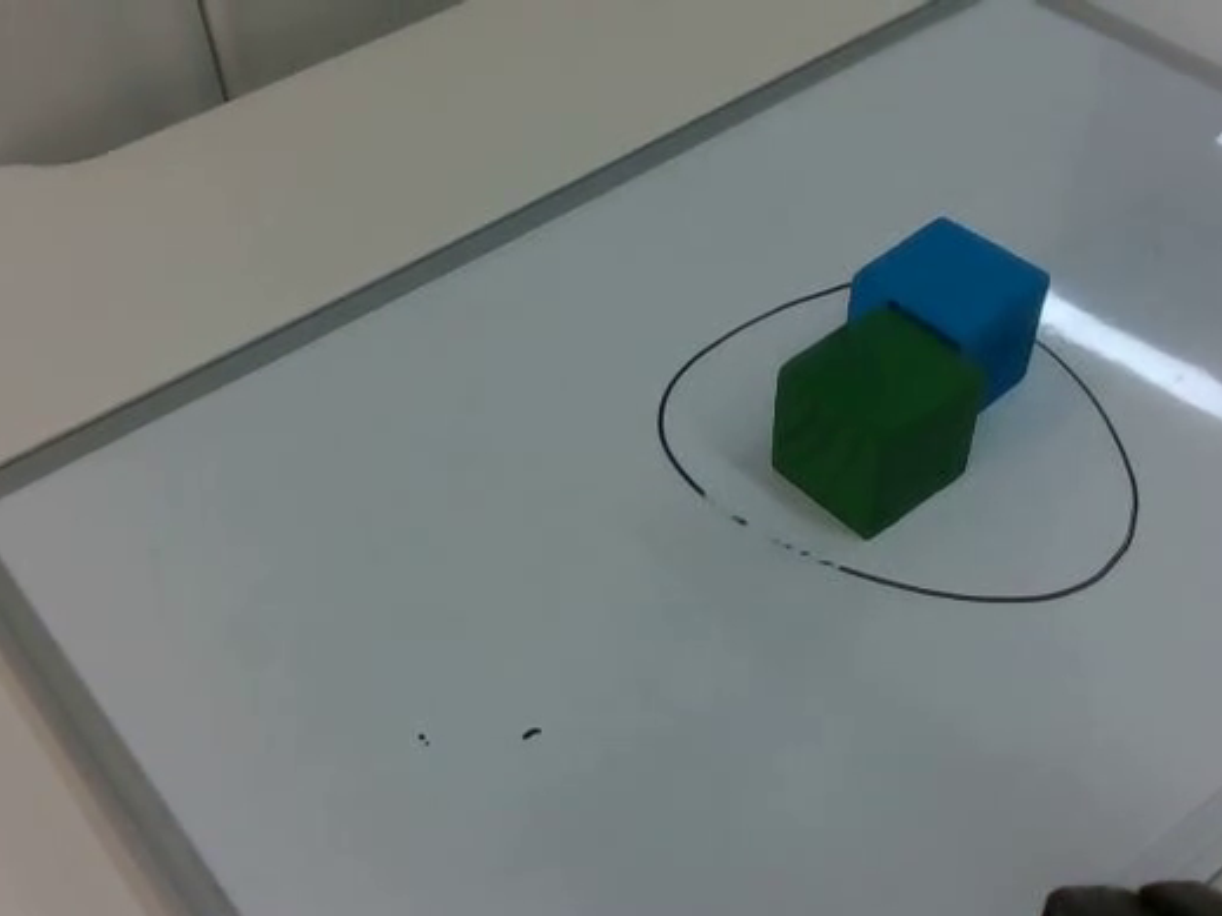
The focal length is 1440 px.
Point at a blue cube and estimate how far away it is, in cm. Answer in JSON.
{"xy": [950, 281], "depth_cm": 50.6}
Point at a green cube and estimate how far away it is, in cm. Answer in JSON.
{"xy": [877, 406], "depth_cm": 47.2}
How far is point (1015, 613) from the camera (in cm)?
48.0
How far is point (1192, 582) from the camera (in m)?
0.484
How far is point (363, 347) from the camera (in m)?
0.591
